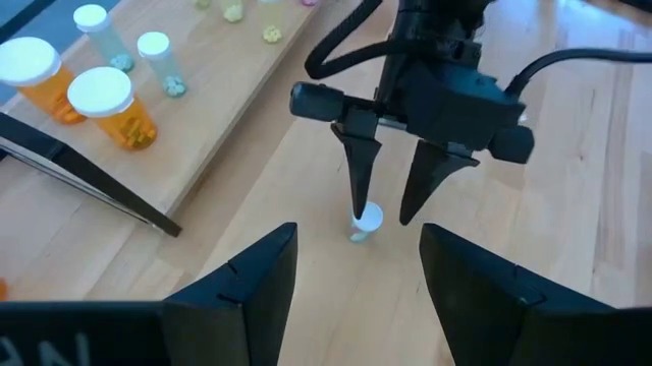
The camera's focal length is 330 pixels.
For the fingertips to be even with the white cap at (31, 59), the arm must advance 18.0 centimeters.
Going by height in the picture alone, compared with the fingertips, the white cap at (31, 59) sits higher.
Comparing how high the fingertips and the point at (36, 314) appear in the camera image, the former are higher.
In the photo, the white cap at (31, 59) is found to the left of the gripper.
